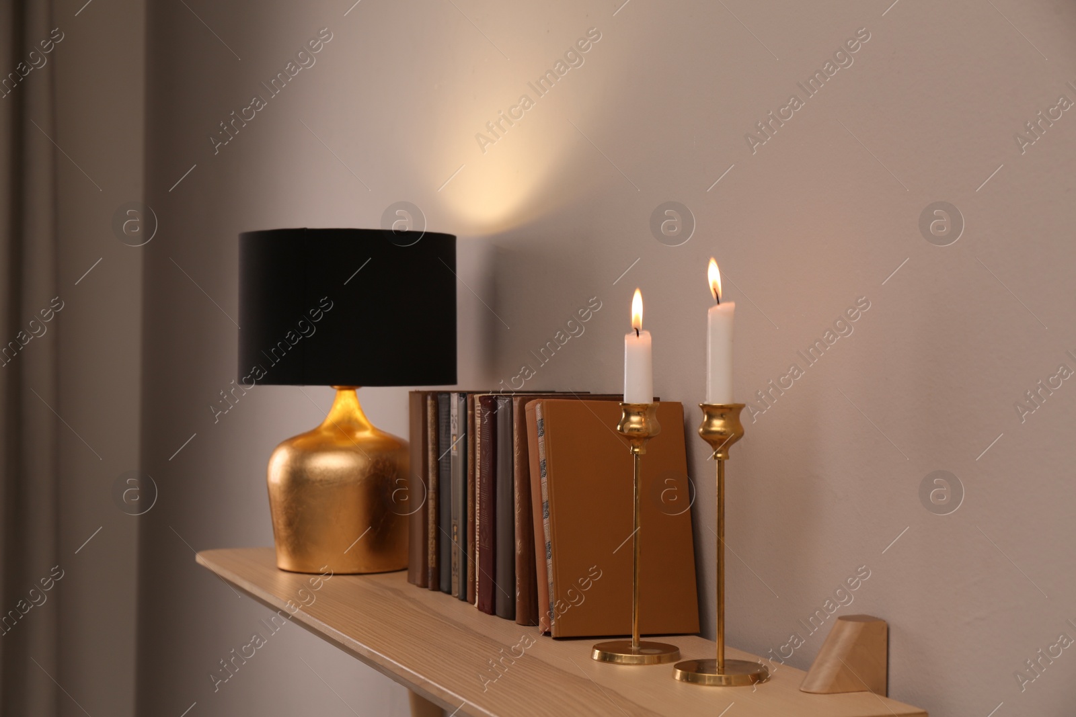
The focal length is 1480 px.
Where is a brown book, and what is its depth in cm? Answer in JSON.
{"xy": [606, 521], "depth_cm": 138.6}
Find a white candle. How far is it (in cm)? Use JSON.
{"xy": [719, 344], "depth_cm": 121.7}
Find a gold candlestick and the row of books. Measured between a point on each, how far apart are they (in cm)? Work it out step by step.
Gold candlestick: pixel (720, 668), depth ~ 122.2 cm
Row of books: pixel (548, 512), depth ~ 137.7 cm
Gap across the image ~ 18.1 cm
Depth gap = 137.7 - 122.2 = 15.5 cm
Distance = sqrt(gap across the image**2 + depth gap**2) = sqrt(18.1**2 + 15.5**2) = 23.8 cm
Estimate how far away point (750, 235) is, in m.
1.390
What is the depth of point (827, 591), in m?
1.294
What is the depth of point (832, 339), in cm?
129.4
